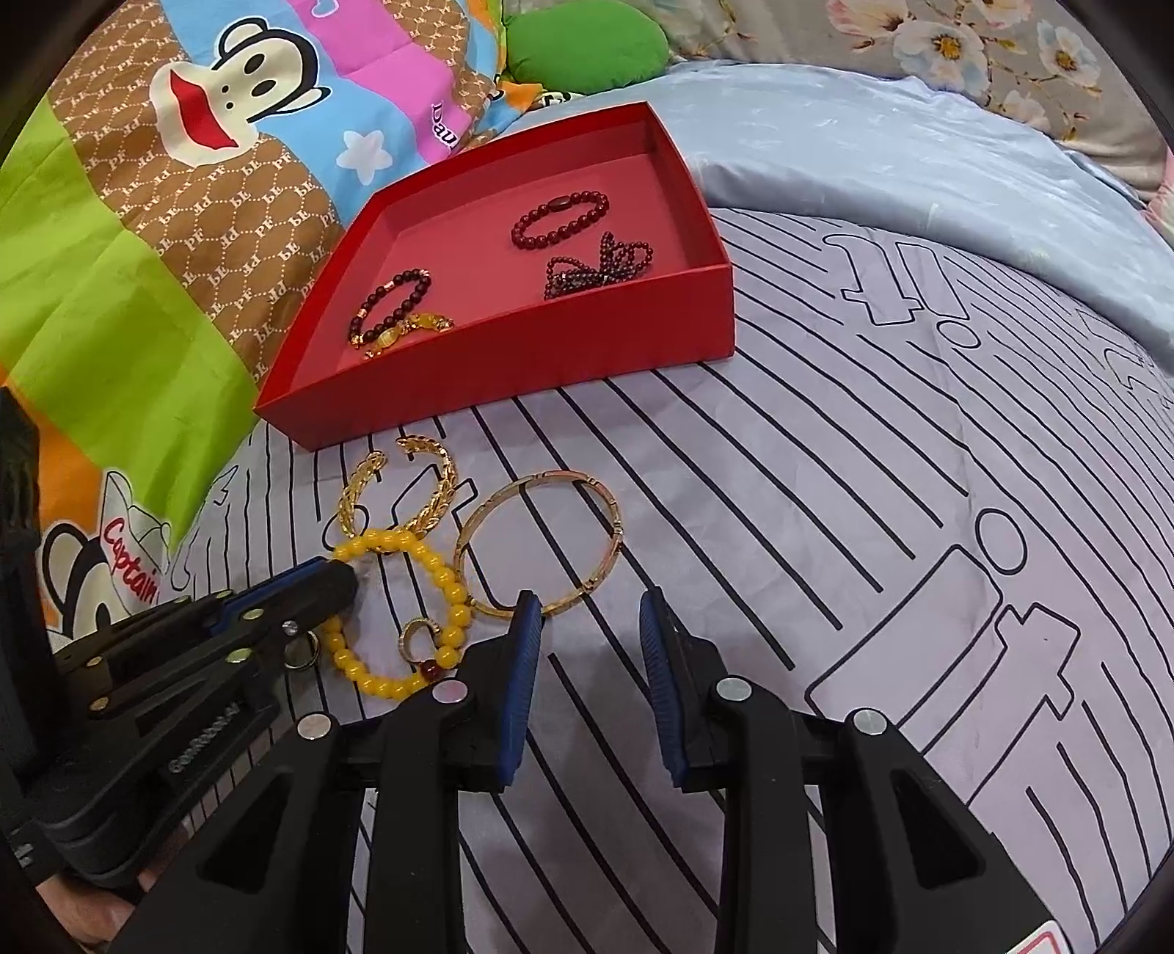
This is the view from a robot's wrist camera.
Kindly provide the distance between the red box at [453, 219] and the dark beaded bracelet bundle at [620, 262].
188 millimetres
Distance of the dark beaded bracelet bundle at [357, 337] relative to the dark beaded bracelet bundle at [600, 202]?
183 millimetres
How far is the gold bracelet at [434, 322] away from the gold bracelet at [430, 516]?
130 millimetres
